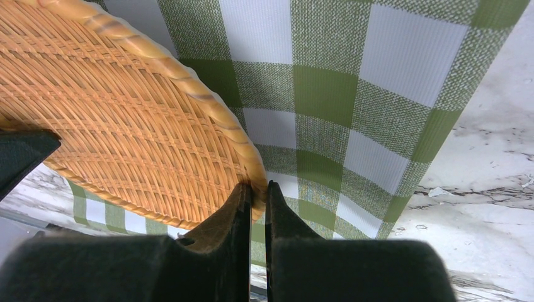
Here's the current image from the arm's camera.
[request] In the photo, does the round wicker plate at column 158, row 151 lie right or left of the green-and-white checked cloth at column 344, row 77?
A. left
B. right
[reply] A
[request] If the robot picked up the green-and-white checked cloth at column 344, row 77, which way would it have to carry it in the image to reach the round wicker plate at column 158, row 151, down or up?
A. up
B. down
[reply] B
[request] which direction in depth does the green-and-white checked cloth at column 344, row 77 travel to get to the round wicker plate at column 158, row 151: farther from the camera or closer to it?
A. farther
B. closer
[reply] A
